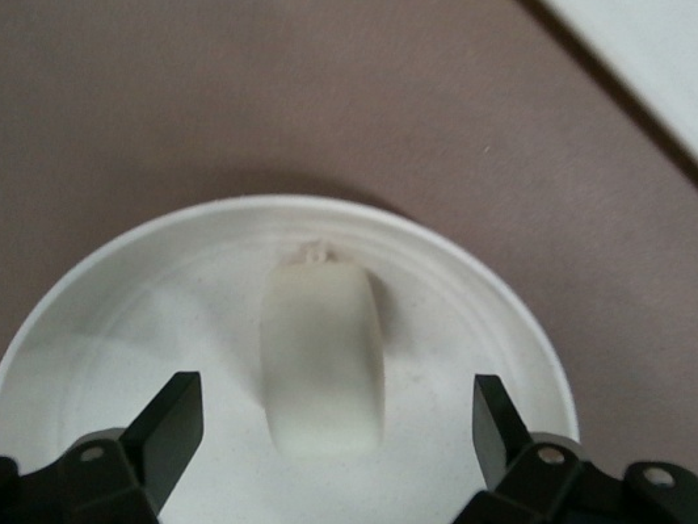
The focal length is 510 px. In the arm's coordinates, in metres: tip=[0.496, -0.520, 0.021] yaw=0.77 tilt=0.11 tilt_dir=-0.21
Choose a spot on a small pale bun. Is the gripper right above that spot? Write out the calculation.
Small pale bun: at (320, 356)
Where the gripper would land: (336, 405)
Offset right in the picture ≈ -0.005 m
Offset up in the picture ≈ 0.017 m
Picture right, in the arm's axes = (cos(yaw), sin(yaw)) = (cos(0.77), sin(0.77)) = (0.718, 0.696)
Picture up, in the arm's axes = (-sin(yaw), cos(yaw)) = (-0.696, 0.718)
Move = offset right × picture right + offset up × picture up = -0.005 × (0.718, 0.696) + 0.017 × (-0.696, 0.718) = (-0.015, 0.009) m
New position = tip + move = (0.496, -0.520) + (-0.015, 0.009) = (0.481, -0.511) m
Length of the move = √((-0.015)² + 0.009²) = 0.017 m
Lined up (within 0.02 m)? 0.017 < 0.02, so yes
